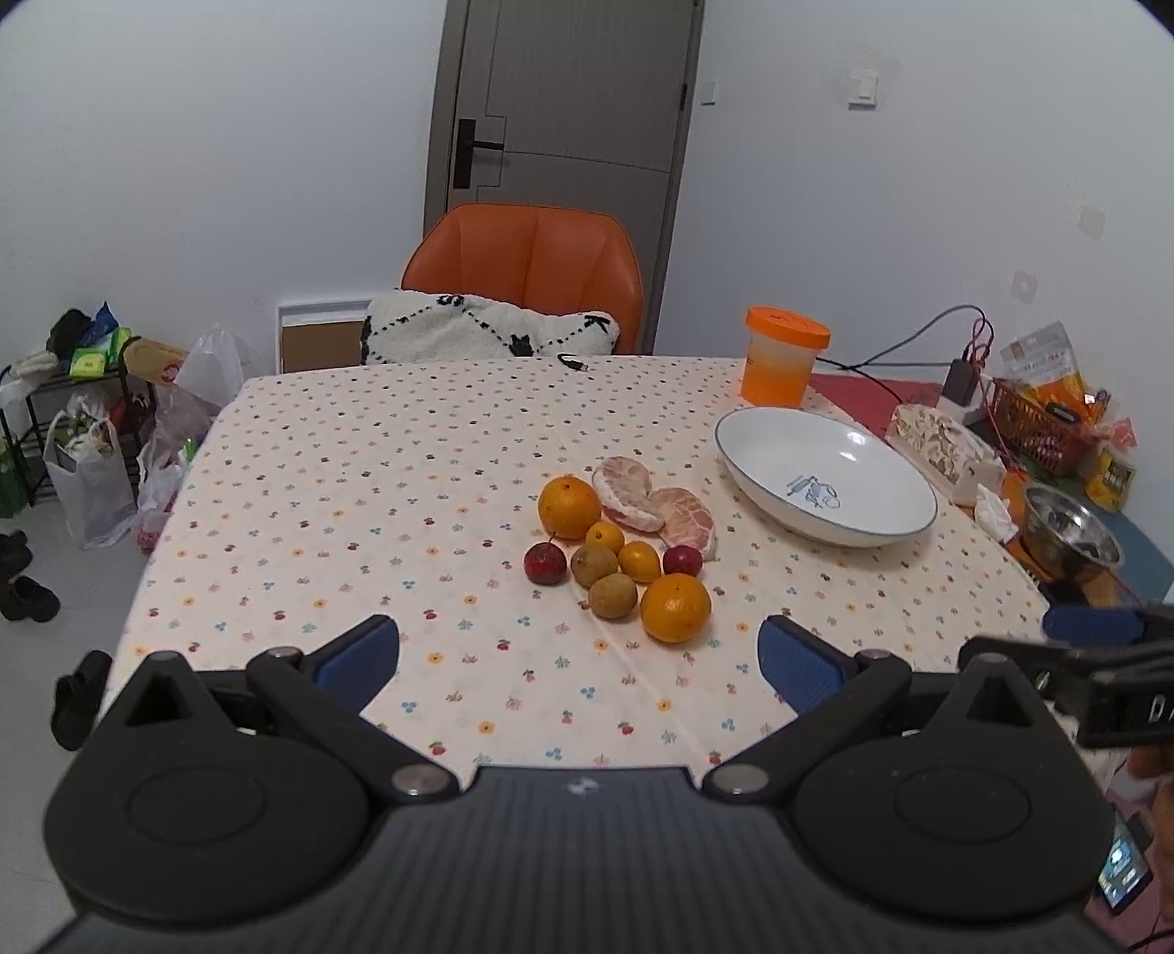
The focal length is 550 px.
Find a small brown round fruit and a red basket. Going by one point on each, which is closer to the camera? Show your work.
Small brown round fruit: pixel (613, 594), depth ≈ 30.3 cm
Red basket: pixel (1037, 428), depth ≈ 64.7 cm
Compare the depths: 30.3 < 64.7
Closer: small brown round fruit
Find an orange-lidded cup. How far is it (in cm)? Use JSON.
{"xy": [784, 346], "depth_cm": 57.4}
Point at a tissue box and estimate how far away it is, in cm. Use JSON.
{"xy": [955, 461], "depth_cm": 47.4}
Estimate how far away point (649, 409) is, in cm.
57.0
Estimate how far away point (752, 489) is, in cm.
39.8
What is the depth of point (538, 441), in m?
0.483
